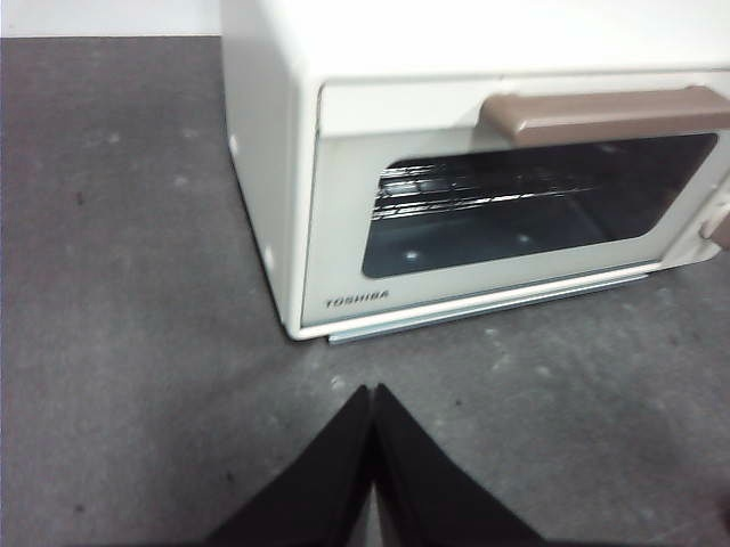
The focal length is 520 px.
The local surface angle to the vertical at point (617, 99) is 88 deg.
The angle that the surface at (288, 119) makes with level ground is 87 deg.
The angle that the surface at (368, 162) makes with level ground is 86 deg.
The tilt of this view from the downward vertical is 43 deg.
